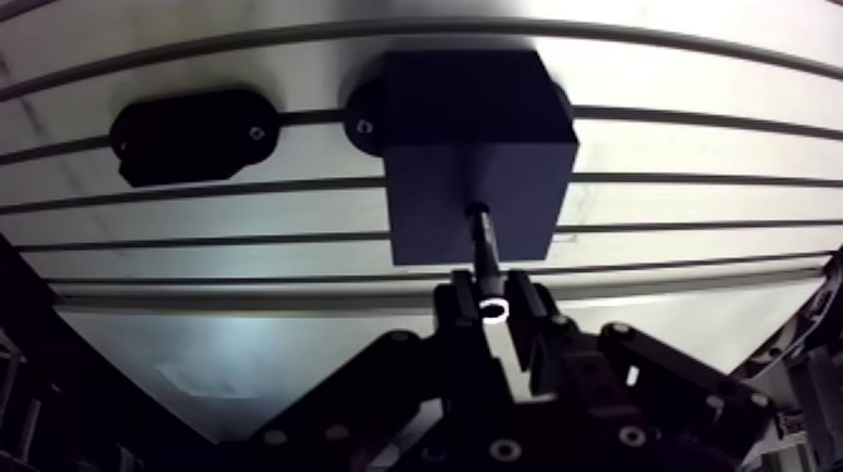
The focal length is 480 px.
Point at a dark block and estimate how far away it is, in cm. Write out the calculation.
Position in the image: (481, 144)
Edge pixels: (384, 158), (573, 156)
Apparent size = √((573 − 384)² + (158 − 156)²) = 189 px
Physical size ≈ 7.2 cm
Distance = focal length × physical size ÷ apparent size = 480 × 7.2 ÷ 189 = 18.3 cm
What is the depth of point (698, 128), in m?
0.25
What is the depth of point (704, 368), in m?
0.11
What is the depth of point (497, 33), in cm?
20.7
